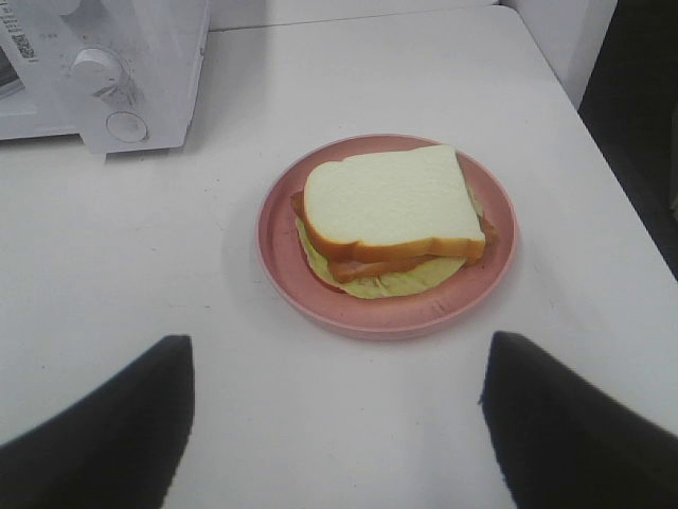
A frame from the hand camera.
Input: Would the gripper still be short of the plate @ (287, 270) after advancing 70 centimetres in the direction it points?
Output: no
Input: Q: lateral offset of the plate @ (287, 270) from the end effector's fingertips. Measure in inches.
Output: I'd say 1.4 inches to the left.
